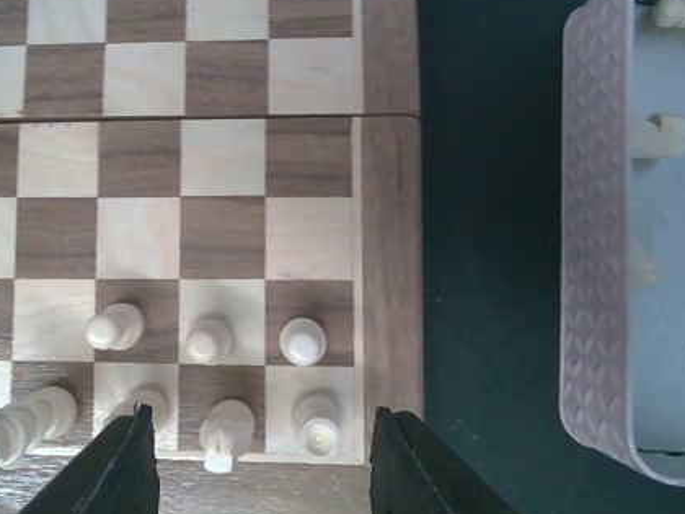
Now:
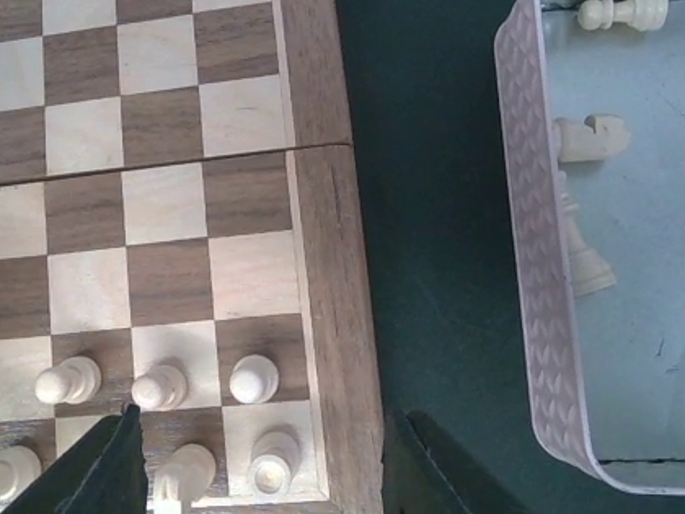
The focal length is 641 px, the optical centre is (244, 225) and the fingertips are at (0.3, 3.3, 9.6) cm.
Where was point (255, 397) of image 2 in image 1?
[311, 360]
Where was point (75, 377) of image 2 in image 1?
[125, 324]
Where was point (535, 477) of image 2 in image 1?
[557, 460]
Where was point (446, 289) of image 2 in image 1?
[488, 271]
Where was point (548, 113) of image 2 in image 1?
[629, 108]
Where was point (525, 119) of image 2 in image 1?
[597, 111]
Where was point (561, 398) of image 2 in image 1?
[603, 388]
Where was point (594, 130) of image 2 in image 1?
[659, 129]
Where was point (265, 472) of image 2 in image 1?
[316, 434]
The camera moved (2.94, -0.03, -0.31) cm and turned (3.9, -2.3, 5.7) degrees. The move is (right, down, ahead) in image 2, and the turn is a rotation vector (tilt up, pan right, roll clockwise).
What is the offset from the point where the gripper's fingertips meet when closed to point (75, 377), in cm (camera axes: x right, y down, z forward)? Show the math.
Same point in image 1: (125, 324)
Lens distortion: small
With the camera's turn undone = (125, 324) rotated by (-3.9, 2.3, -5.7) degrees = (163, 379)
Disparity in x = 163 − 75 = 88 px
Pixels from centre = 163 − 244 = -81 px
Depth = (focal length × move right − pixels from centre × move ahead) ÷ disparity = (641 × 2.94 − (-81) × (-0.31)) ÷ 88 = (1884.54 − 25.11) ÷ 88 = 1859.43 ÷ 88 = 21.1 cm
Right of the camera = (x − centre x) × depth ÷ focal length = (75 − 244) × 21.1 ÷ 641 = -5.6 cm
Down from the camera = (y − centre y) × depth ÷ focal length = (377 − 225) × 21.1 ÷ 641 = 5.0 cm
Offset = (right, down, depth) − fingertips = (-5.6, 5.0, 21.1) − (0.3, 3.3, 9.6) = (-5.9, 1.7, 11.5) cm
Between the fingers? no
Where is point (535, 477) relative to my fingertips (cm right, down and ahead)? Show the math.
Same point in image 1: (557, 460)
Lens distortion: small
With the camera's turn undone = (557, 460) rotated by (-3.9, 2.3, -5.7) degrees = (624, 481)
Disparity in x = 624 − 535 = 89 px
Pixels from centre = 624 − 244 = 380 px
Depth = (focal length × move right − pixels from centre × move ahead) ÷ disparity = (641 × 2.94 − 380 × (-0.31)) ÷ 89 = (1884.54 − (-117.8)) ÷ 89 = 2002.34 ÷ 89 = 22.5 cm
Right of the camera = (x − centre x) × depth ÷ focal length = (535 − 244) × 22.5 ÷ 641 = 10.2 cm
Down from the camera = (y − centre y) × depth ÷ focal length = (477 − 225) × 22.5 ÷ 641 = 8.8 cm
Offset = (right, down, depth) − fingertips = (10.2, 8.8, 22.5) − (0.3, 3.3, 9.6) = (9.9, 5.5, 12.9) cm
Between the fingers? no
